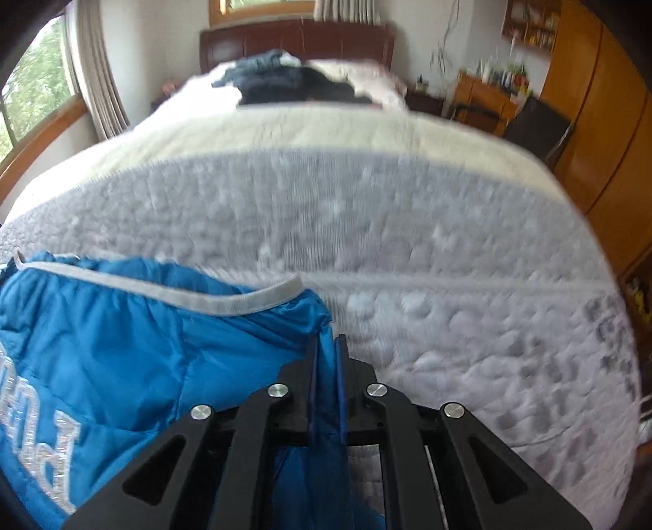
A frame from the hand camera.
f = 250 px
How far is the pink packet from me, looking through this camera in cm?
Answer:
not visible
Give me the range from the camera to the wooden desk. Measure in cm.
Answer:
137.5
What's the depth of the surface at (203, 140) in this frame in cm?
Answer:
23.6
